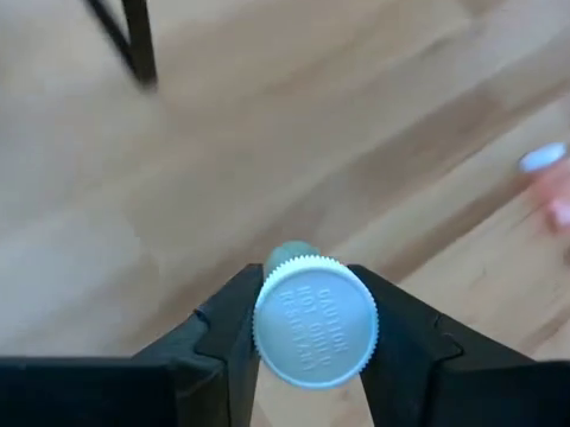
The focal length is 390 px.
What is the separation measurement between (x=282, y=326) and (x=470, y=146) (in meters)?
0.259

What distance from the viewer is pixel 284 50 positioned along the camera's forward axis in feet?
0.854

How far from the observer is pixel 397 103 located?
0.276 meters

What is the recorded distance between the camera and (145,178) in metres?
0.229

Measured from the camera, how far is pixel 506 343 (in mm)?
274

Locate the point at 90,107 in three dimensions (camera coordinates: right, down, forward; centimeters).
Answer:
(-11.6, -6.3, 22.6)

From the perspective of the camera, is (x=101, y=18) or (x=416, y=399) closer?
(x=416, y=399)

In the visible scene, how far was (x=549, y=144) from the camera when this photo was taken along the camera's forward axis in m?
0.303

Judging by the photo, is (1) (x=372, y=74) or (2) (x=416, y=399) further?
(1) (x=372, y=74)

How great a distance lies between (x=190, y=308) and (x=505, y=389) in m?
0.203

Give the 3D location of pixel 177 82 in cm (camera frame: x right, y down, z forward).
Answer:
(-6.8, -8.2, 24.0)

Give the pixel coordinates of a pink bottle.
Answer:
[552, 195]

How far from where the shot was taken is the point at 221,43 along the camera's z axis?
9.85 inches

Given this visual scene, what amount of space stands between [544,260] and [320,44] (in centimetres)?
22.9

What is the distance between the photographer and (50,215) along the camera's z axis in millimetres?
214

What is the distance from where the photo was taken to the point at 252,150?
247 millimetres

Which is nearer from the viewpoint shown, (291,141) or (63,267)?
(63,267)

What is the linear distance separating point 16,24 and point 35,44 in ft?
0.051

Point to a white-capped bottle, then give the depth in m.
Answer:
[316, 323], 0.080 m
